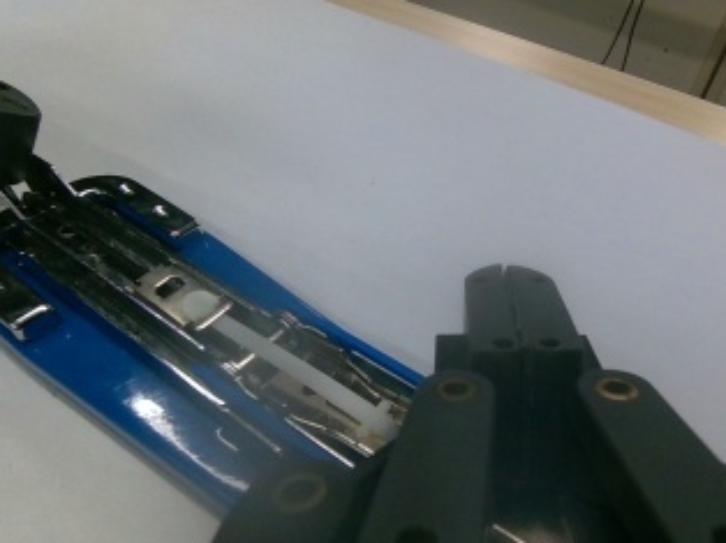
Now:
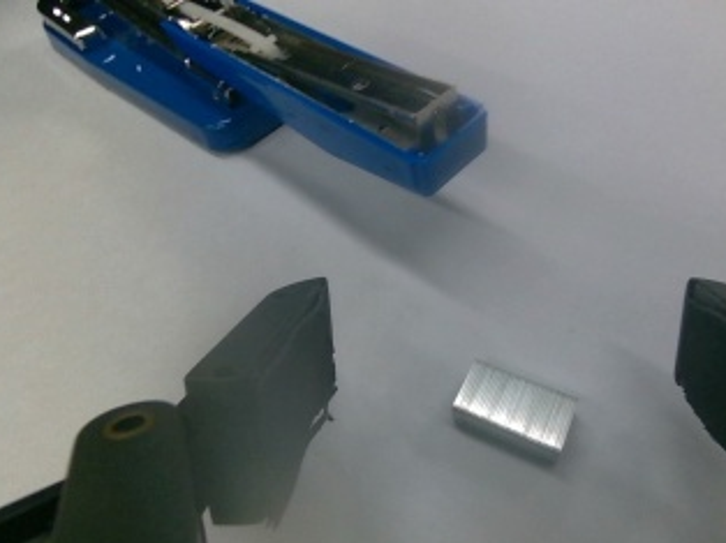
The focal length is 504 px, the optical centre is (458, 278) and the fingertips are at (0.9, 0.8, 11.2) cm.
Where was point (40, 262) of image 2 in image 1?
out of view
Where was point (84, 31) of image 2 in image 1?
[27, 313]
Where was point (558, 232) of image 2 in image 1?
out of view
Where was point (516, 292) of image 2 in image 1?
out of view
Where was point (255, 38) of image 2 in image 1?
[360, 407]
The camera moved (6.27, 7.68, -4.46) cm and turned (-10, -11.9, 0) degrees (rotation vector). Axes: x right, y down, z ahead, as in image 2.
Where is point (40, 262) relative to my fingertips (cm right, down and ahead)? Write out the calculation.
Match in image 1: out of view, so can't triangulate
Depth ≈ 14.5 cm
Right of the camera ≈ -12.2 cm
Down from the camera ≈ -0.5 cm
From the fingertips = (right, down, depth) - fingertips = (-12.2, -0.5, 14.5) - (0.9, 0.8, 11.2) = (-13.1, -1.3, 3.3) cm
Between the fingers? no
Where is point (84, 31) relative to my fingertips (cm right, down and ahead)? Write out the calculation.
Match in image 1: (27, 313)
Lens distortion: small
Without the rotation = (27, 313) rotated by (10, 11.9, 0) degrees = (182, 226)
Disparity in y = 226 - 31 = 195 px
Pixels from centre = 226 - 278 = -52 px
Depth = (focal length · move down - pixels from centre · move ahead) / disparity = (504 · 7.68 - (-52) · (-4.46)) / 195 = (3870.72 - 231.92) / 195 = 3638.8 / 195 = 18.7 cm
Right of the camera ≈ -14.0 cm
Down from the camera ≈ -9.3 cm
From the fingertips = (right, down, depth) - fingertips = (-14.0, -9.3, 18.7) - (0.9, 0.8, 11.2) = (-14.9, -10.1, 7.5) cm
Between the fingers? no
